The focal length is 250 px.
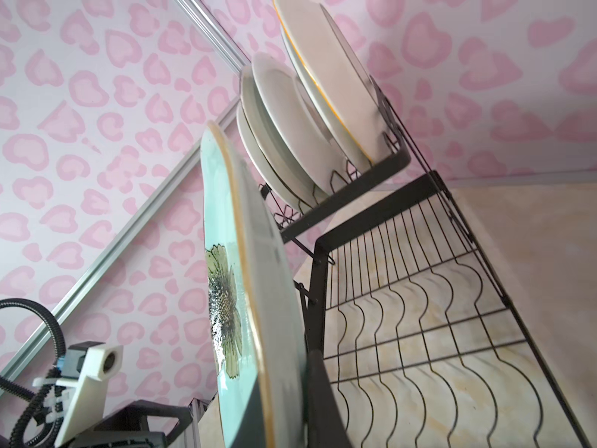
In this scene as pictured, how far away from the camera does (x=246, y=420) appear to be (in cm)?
6.1

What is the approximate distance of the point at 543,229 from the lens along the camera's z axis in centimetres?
34.3

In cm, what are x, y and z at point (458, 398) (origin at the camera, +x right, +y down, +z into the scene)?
(17.5, 18.0, 28.1)

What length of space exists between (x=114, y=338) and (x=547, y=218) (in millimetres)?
860

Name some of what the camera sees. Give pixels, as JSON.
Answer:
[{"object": "plate", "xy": [243, 271]}]

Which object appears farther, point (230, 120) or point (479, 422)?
point (230, 120)

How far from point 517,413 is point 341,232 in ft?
1.239

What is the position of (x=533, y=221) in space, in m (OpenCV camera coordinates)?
(0.323, -0.004, 0.359)

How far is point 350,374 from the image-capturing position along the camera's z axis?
0.384 m

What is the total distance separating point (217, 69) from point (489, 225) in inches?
26.49

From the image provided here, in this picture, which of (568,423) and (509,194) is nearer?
(568,423)

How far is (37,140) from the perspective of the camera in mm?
498

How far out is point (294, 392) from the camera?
7.2 centimetres

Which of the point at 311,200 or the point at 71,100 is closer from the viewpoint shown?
the point at 311,200

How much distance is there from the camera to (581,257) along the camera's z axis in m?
0.297

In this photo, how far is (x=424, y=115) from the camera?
463mm

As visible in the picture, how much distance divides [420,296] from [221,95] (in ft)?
2.054

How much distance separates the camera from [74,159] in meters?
0.528
